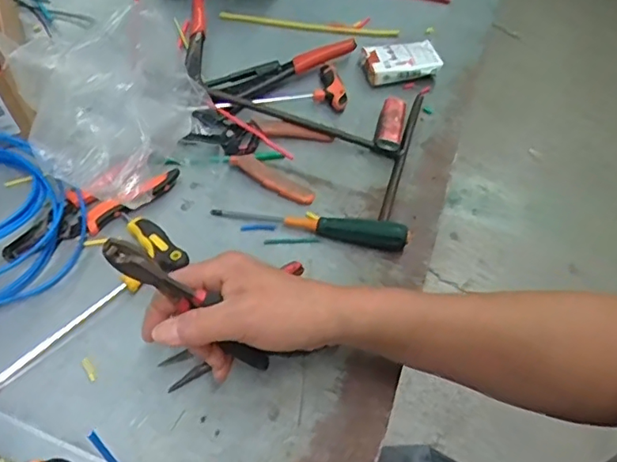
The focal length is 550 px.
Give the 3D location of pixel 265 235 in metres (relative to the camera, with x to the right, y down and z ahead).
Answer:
(-0.042, 0.004, 0.532)

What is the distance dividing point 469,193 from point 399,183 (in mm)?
883

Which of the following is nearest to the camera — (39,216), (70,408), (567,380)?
(567,380)

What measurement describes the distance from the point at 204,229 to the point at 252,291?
0.549 ft

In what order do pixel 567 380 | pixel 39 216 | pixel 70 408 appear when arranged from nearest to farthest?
1. pixel 567 380
2. pixel 70 408
3. pixel 39 216

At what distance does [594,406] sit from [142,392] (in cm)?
34.3

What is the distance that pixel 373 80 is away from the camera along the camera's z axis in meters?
0.642

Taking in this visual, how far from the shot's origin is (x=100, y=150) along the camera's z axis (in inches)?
19.00

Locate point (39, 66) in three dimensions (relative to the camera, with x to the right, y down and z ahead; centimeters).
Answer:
(-25.7, -15.7, 52.6)

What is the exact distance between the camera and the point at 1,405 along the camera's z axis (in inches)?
16.90

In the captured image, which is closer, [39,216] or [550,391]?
[550,391]

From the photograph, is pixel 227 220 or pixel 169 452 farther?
pixel 227 220

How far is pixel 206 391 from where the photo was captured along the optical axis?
0.443 m

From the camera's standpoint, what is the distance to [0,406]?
16.86 inches

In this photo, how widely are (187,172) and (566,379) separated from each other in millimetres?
387

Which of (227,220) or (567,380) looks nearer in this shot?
(567,380)

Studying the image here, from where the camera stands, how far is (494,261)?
1.355 metres

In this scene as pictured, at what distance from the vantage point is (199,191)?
1.833ft

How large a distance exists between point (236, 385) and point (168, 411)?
56mm

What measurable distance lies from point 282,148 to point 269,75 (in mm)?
112

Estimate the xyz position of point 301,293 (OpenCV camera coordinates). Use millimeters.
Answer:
(-5, 45, 400)

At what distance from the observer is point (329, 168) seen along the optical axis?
586 millimetres

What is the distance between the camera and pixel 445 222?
132.5 cm
